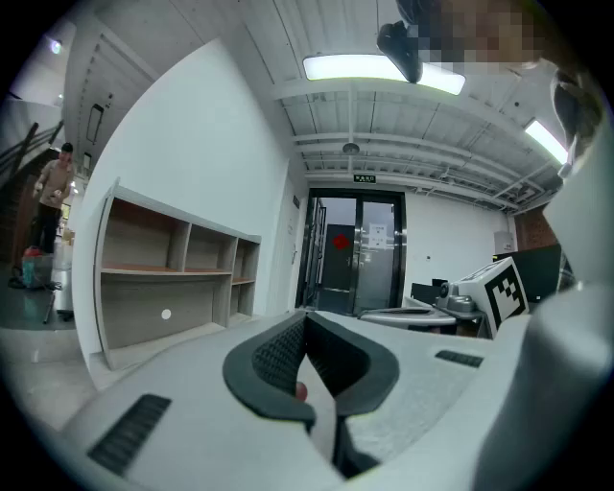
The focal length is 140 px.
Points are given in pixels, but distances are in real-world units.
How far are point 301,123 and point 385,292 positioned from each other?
2.907 meters

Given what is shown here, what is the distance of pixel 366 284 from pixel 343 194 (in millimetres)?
1760

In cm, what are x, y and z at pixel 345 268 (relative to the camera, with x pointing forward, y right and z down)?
(264.4, 78.2, 50.3)

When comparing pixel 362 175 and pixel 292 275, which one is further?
pixel 292 275

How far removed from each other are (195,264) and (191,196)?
34.8 centimetres

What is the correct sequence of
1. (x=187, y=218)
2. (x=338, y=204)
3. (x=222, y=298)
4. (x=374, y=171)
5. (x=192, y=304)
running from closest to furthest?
(x=187, y=218) < (x=192, y=304) < (x=222, y=298) < (x=374, y=171) < (x=338, y=204)

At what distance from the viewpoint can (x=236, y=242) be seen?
2.568ft

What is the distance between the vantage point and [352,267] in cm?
251.6

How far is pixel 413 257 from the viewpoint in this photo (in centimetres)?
218.1

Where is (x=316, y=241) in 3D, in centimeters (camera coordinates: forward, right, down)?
(283.4, 23.0, -0.6)

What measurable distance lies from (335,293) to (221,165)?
2.626 m

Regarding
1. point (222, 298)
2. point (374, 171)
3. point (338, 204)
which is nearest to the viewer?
point (222, 298)

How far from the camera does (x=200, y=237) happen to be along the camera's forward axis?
2.227 ft

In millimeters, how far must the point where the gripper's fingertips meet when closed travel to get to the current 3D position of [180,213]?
616

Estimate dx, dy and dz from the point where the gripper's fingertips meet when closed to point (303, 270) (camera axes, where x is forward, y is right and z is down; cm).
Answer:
(253.3, -2.3, 49.4)

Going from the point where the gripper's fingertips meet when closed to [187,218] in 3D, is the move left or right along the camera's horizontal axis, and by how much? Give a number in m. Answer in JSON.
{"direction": "left", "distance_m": 0.475}

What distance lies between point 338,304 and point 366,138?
2.750 m

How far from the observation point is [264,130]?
1.063 metres

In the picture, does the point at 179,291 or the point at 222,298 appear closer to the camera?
the point at 179,291

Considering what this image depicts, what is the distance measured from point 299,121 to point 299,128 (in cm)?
12.2

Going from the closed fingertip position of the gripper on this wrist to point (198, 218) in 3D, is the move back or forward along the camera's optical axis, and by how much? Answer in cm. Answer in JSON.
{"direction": "forward", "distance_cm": 43.0}

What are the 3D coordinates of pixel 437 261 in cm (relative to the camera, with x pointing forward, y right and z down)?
(204.8, 240.6, 35.9)

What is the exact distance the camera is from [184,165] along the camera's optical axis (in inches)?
20.06

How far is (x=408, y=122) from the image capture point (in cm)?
118.9

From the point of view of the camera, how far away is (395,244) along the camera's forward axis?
2.375 metres

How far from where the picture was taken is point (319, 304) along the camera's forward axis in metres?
2.677

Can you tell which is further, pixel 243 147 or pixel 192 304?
pixel 243 147
